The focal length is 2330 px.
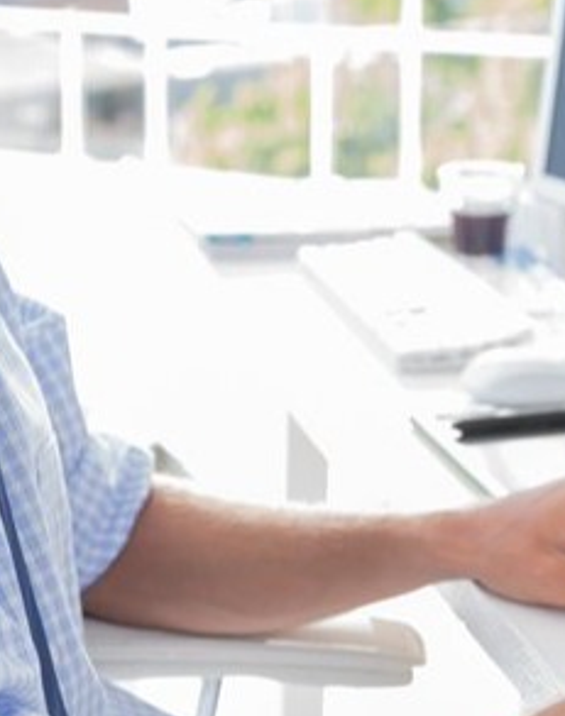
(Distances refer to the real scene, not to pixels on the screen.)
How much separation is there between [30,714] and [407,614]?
2274 millimetres

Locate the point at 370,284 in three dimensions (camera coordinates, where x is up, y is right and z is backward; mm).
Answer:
(69, 83, -2205)

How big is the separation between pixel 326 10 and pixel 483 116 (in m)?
0.57

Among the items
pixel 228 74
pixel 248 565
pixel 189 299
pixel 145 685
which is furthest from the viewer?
pixel 228 74

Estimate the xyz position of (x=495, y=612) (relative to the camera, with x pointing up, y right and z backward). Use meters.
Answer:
(-0.16, 0.13, -1.47)

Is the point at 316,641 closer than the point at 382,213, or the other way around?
the point at 316,641

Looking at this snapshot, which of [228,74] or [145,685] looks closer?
[145,685]

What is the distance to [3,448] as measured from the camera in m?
1.36

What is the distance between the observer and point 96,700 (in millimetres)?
1413

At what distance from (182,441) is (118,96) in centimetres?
357

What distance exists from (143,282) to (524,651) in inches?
124

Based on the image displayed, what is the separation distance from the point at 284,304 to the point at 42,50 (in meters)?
5.55

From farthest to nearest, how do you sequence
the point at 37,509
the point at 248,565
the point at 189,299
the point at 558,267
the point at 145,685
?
the point at 189,299
the point at 145,685
the point at 558,267
the point at 248,565
the point at 37,509

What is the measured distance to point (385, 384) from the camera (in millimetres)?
1946

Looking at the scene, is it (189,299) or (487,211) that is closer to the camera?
(487,211)

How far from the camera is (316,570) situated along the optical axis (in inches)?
63.0

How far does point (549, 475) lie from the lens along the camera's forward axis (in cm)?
169

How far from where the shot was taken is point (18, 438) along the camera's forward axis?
1365 millimetres

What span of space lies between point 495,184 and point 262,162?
4770 millimetres

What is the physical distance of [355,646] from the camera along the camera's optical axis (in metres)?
1.57

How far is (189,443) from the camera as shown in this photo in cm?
352

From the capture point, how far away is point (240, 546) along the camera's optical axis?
63.5 inches

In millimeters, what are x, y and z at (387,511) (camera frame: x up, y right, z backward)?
(-110, 75, -1674)
